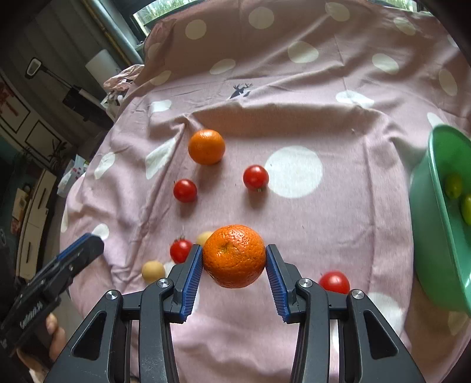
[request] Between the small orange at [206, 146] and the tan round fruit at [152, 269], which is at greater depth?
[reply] As for the small orange at [206, 146] and the tan round fruit at [152, 269], the farther away is the small orange.
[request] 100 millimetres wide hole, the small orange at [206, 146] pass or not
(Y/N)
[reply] Y
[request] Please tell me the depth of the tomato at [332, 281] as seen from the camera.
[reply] Along the camera's viewing axis, the tomato at [332, 281] is 119 millimetres out.
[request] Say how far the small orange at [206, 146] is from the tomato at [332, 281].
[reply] The estimated distance from the tomato at [332, 281] to the small orange at [206, 146] is 188 millimetres.
